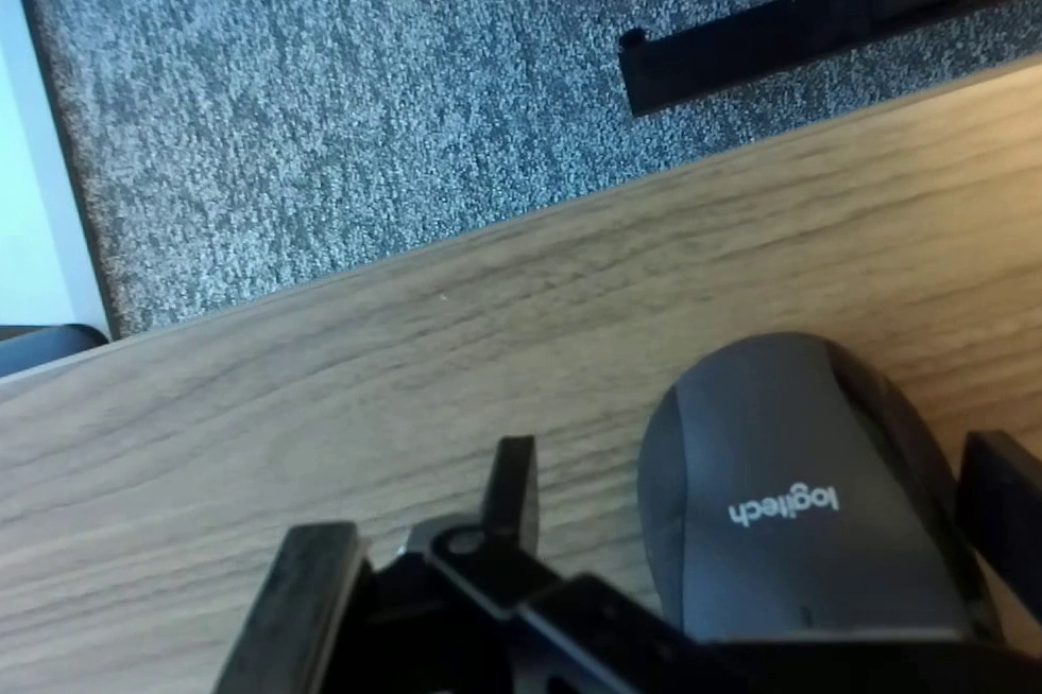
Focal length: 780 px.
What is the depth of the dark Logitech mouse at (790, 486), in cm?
16.0
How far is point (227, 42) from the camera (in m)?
1.005
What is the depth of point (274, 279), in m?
1.026
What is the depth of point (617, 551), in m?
0.194
